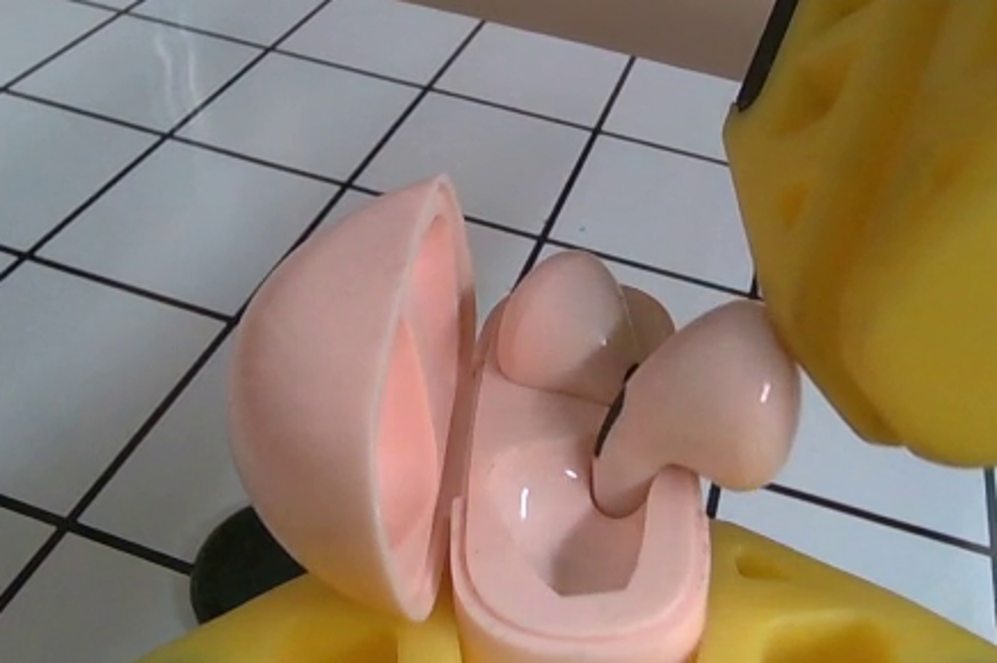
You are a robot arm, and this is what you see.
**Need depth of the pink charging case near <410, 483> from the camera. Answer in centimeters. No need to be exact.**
Approx. 7cm.

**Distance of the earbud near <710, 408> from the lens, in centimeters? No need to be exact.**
Approx. 7cm.

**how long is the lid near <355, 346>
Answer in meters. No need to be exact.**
Approx. 0.03m.

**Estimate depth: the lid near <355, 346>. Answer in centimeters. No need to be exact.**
Approx. 7cm.

